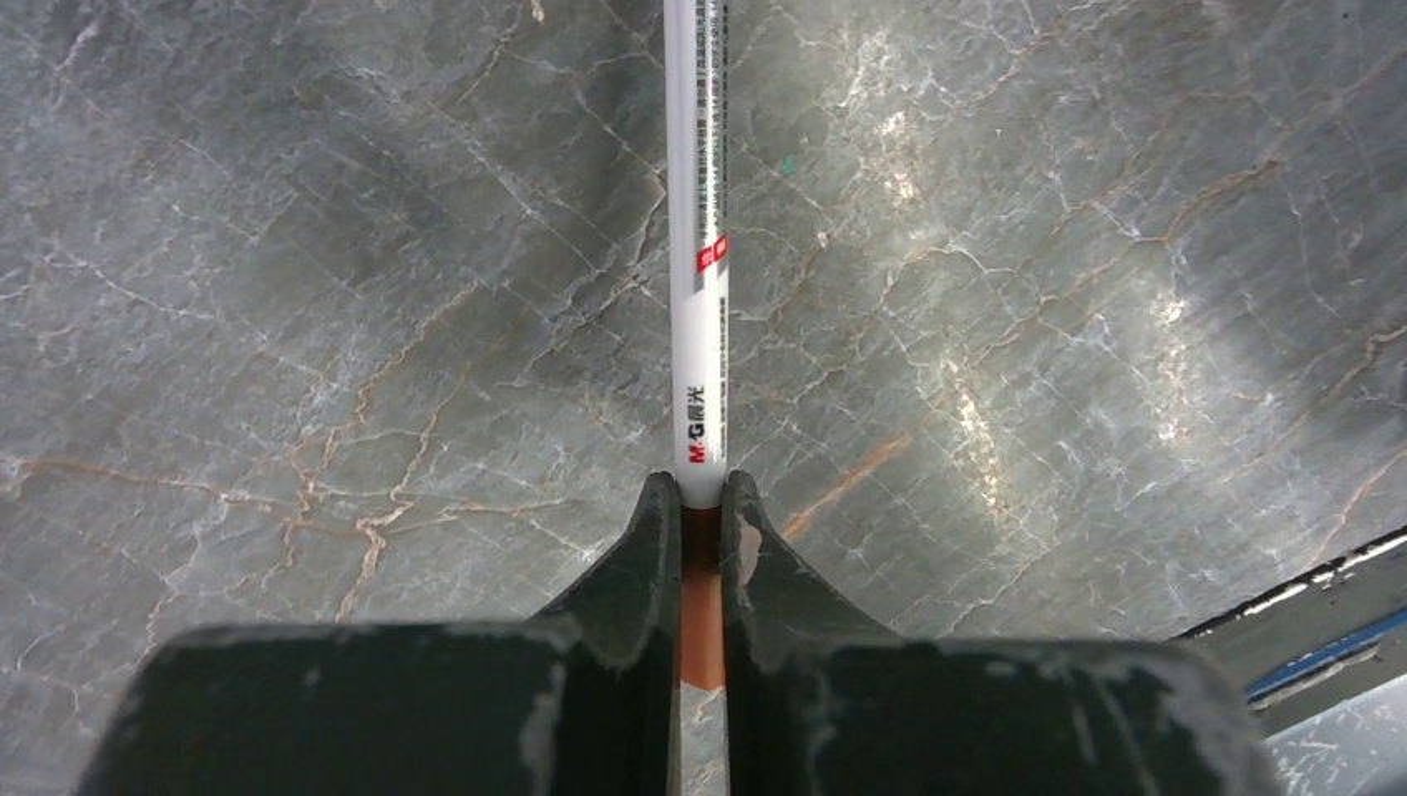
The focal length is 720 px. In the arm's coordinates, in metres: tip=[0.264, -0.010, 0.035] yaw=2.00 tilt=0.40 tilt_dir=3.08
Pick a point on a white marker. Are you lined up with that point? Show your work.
White marker: pixel (705, 380)
Going straight down, the gripper lands at: (683, 419)
Offset right in the image: about -0.001 m
Offset up in the image: about 0.030 m
Image right, in the arm's axes = (cos(yaw), sin(yaw)) = (cos(2.00), sin(2.00)) = (-0.416, 0.909)
Image up, in the arm's axes = (-sin(yaw), cos(yaw)) = (-0.909, -0.416)
Move = offset right * image right + offset up * image up = -0.001 * (-0.416, 0.909) + 0.030 * (-0.909, -0.416) = (-0.027, -0.013) m
Goal = tip + move = (0.264, -0.010) + (-0.027, -0.013) = (0.237, -0.023) m
Length of the move = sqrt((-0.027)^2 + (-0.013)^2) = 0.030 m
Lined up (within 0.02 m)? 0.030 >= 0.02, so no
